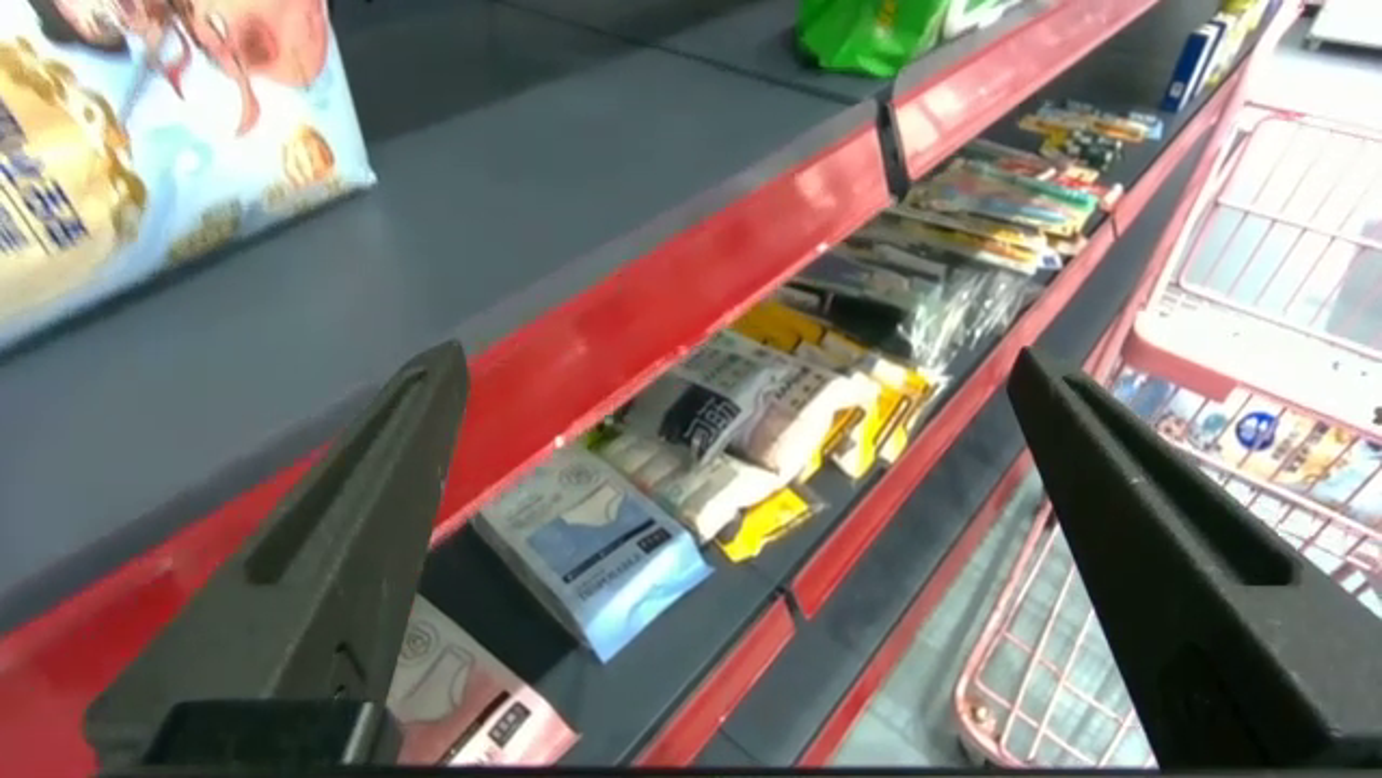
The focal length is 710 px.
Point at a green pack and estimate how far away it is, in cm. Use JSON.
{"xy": [866, 35], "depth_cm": 33.8}
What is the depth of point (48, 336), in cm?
20.0
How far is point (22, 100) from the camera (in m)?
0.170
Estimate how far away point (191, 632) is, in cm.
7.2
